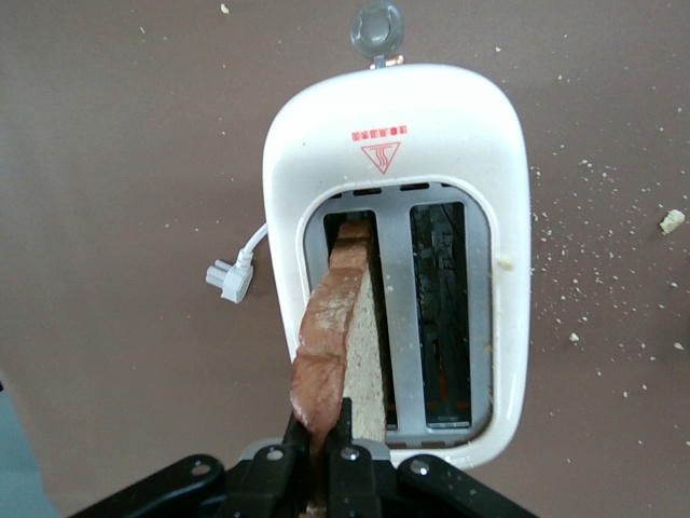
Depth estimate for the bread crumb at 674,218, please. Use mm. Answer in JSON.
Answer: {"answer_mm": 331}
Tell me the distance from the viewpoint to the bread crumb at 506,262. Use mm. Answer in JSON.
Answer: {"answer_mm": 196}
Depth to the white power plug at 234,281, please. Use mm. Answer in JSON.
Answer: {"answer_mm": 373}
